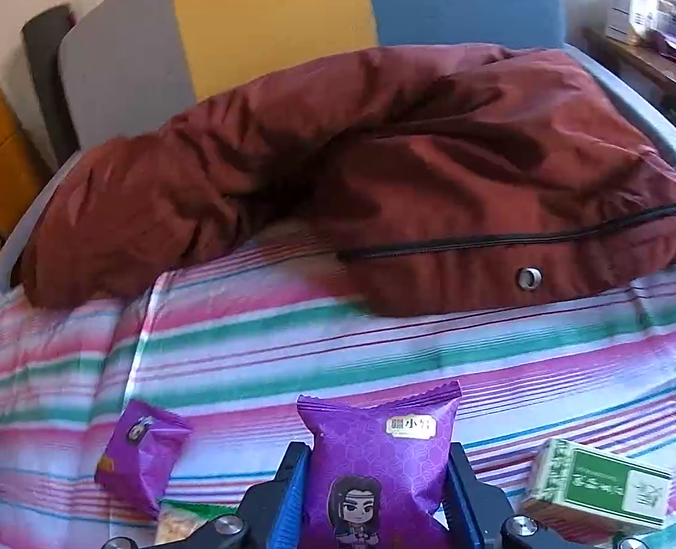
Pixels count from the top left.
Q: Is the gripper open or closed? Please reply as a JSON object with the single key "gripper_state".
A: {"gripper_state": "open"}
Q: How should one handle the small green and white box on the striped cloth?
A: It should be grasped gently by its opposite sides so that the box is not crushed.
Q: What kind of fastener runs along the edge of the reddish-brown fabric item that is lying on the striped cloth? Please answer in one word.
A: Zipper
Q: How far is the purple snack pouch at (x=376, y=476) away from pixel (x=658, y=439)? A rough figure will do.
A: 18 cm
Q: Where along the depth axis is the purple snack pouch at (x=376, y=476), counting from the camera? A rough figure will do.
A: 9 cm
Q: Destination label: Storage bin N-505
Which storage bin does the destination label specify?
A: The destination label specifies storage bin N-505.
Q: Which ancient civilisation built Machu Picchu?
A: The Inca civilisation
